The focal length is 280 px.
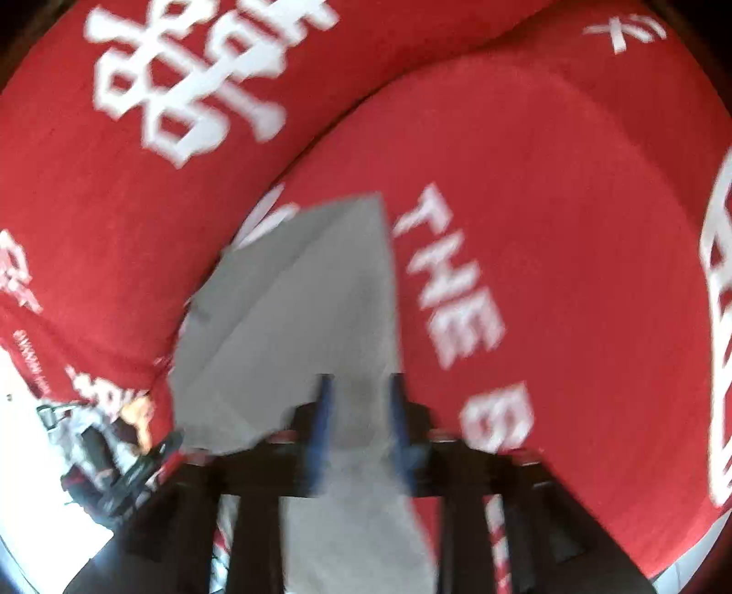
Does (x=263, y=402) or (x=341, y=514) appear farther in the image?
(x=263, y=402)

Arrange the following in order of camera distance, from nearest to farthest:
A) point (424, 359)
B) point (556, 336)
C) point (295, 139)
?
point (556, 336)
point (424, 359)
point (295, 139)

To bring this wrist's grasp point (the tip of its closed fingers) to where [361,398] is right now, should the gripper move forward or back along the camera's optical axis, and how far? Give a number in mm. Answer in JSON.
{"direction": "forward", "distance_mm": 37}

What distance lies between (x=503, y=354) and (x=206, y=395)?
1.103ft

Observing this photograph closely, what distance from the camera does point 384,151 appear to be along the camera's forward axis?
0.175m

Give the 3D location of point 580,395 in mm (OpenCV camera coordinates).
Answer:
(101, 39, 94)

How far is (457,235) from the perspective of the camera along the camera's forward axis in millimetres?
139

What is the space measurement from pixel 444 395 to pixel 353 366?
60 mm

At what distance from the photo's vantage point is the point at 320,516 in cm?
17.4

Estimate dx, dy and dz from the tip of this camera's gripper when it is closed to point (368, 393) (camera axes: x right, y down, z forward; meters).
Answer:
(0.005, 0.013, 0.035)

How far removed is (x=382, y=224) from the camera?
0.167 metres

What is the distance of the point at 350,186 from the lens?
0.629 ft

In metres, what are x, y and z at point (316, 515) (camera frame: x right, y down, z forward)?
(-0.033, 0.160, 0.176)

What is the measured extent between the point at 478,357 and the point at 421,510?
0.314 ft

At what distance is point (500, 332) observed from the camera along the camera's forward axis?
4.88 inches

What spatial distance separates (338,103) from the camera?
0.186 metres

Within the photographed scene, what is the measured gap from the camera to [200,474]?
2.47 inches

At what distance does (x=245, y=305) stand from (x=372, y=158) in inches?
6.85

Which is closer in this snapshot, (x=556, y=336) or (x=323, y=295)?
(x=556, y=336)

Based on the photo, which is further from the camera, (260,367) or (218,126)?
(260,367)

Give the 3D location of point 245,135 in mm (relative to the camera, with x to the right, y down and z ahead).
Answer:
(-90, -141, 179)

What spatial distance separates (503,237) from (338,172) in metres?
0.137

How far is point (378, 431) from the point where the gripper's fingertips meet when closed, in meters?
0.044

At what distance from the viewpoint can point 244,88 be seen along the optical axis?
14.0 cm

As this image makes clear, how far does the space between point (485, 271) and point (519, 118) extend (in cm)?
10.2

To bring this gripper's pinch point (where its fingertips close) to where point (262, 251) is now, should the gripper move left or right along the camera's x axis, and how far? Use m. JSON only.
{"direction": "left", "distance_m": 0.088}

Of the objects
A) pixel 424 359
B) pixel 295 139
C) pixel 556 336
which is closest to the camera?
pixel 556 336
